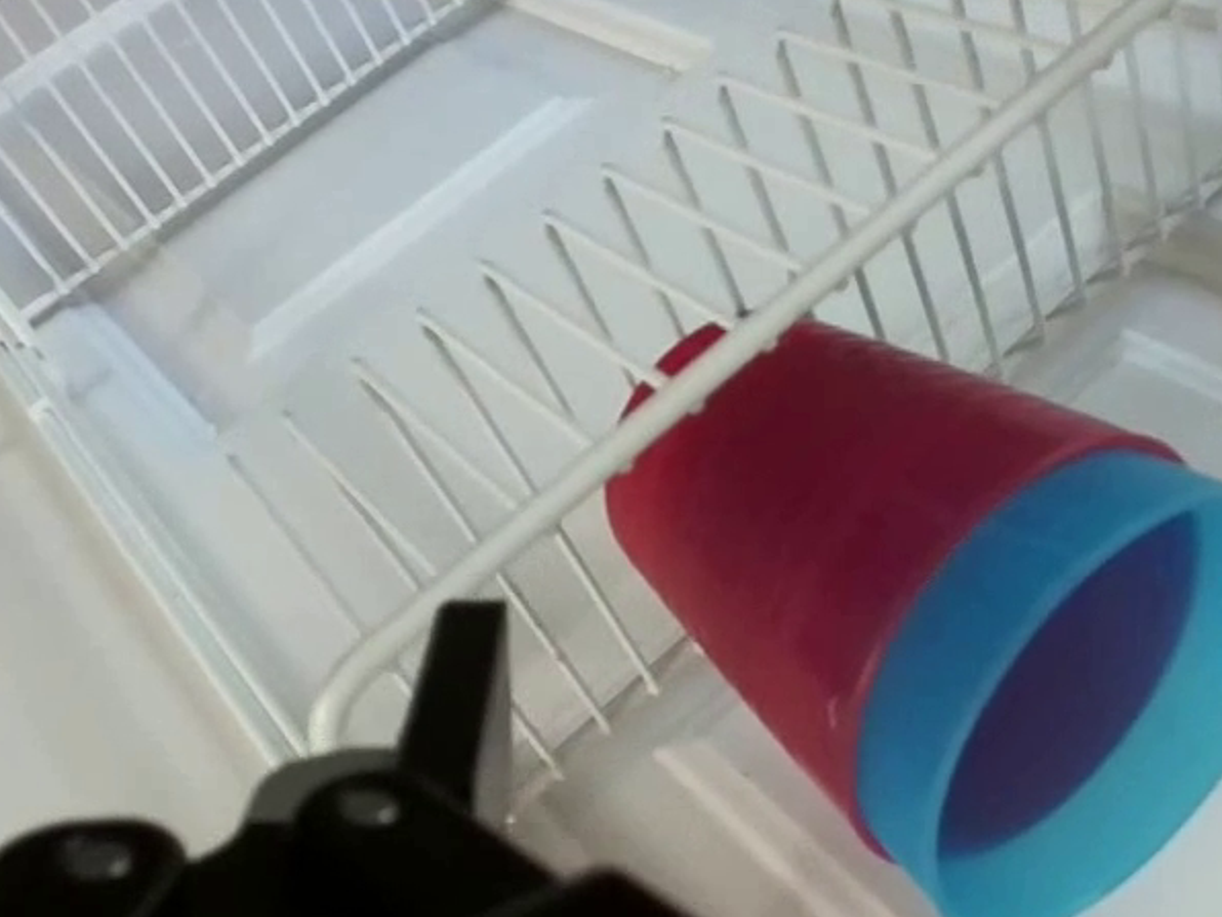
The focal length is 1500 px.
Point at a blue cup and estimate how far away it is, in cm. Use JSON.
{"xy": [976, 647], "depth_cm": 19.6}
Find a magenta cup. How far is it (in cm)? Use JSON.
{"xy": [833, 485], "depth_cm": 22.1}
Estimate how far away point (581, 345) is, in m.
0.409
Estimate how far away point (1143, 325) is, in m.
0.336
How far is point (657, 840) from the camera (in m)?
0.296
